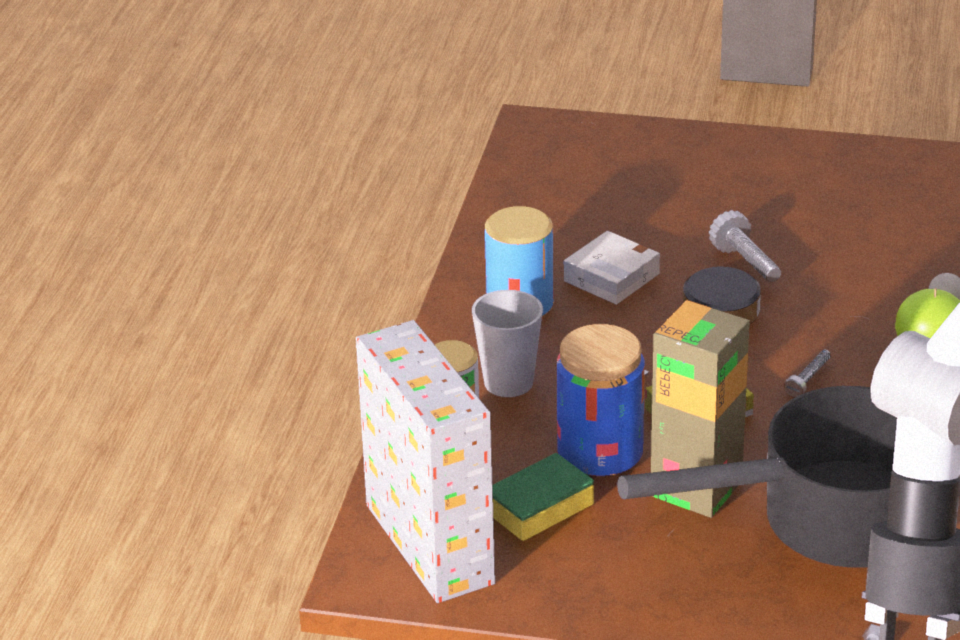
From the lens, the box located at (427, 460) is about 7.5 feet away.
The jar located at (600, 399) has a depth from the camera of 8.1 feet.
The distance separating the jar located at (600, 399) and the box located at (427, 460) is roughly 0.8 feet.
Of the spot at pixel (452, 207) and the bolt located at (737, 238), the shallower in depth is the bolt located at (737, 238).
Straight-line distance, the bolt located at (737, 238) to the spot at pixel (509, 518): 1.8 feet.
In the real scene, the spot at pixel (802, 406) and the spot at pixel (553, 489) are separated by 0.9 feet, point to point.
